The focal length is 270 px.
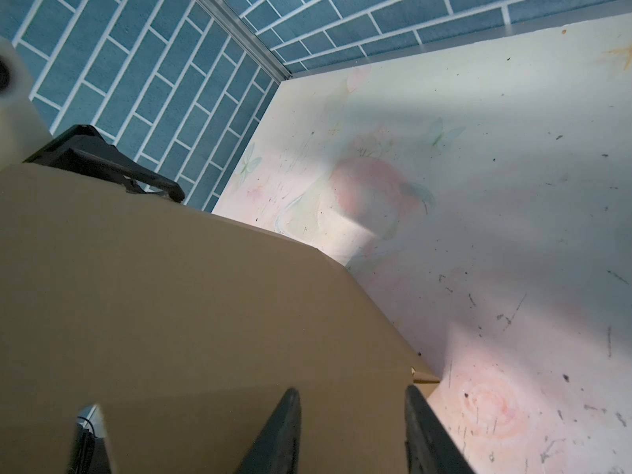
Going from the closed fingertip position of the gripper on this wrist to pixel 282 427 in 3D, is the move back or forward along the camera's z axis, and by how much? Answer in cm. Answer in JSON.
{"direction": "back", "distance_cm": 1.8}

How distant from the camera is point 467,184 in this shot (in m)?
0.24

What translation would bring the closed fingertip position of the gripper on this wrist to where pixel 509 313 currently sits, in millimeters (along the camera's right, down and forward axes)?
(130, -3, 84)

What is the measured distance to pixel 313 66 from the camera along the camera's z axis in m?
0.64

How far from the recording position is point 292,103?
598mm

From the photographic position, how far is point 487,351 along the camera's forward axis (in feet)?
0.58

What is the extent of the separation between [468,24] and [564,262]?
1.014 ft

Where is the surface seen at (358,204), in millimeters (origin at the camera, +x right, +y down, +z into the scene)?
(56, -37, 331)

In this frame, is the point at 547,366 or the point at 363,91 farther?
the point at 363,91

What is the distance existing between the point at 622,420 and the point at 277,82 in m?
0.83

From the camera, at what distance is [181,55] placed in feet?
2.09

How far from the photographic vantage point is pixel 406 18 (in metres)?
0.37

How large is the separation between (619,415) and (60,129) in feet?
2.74

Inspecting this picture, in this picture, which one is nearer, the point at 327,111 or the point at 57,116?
the point at 327,111

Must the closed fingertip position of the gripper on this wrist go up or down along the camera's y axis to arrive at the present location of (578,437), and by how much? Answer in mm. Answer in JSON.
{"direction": "down", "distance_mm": 52}

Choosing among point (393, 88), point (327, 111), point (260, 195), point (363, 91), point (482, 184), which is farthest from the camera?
point (260, 195)

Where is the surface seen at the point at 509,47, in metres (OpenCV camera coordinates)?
(0.199, -0.182, 0.260)

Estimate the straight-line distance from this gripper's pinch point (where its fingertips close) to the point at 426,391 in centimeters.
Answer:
13.6

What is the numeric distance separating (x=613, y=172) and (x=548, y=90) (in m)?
0.09

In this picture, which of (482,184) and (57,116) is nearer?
(482,184)

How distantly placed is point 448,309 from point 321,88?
1.519 feet

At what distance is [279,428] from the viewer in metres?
0.07

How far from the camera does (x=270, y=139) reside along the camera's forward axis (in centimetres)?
61.2

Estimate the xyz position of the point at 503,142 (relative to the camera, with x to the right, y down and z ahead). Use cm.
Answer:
(17.1, -8.1, 22.7)

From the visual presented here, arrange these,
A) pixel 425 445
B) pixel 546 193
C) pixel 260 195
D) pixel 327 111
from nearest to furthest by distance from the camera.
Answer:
pixel 425 445, pixel 546 193, pixel 327 111, pixel 260 195

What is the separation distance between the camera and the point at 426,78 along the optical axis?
0.33 metres

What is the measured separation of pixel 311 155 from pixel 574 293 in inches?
15.09
